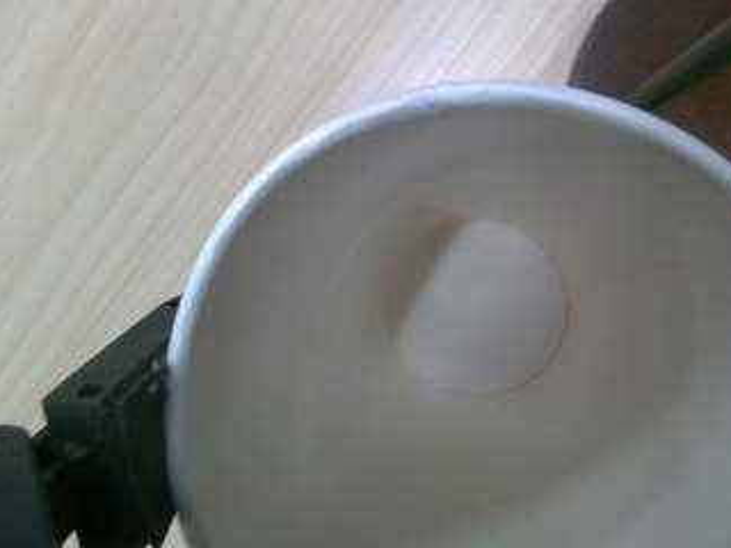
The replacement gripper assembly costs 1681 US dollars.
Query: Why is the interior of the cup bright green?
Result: The interior of the cup is not bright green; it is white or off-white.
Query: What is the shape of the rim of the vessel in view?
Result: Round
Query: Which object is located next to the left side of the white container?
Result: A black mechanical part, apparently belonging to the gripper, is next to its left side.
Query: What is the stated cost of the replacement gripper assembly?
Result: 1681 US dollars
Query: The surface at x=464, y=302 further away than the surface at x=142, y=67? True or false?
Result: false
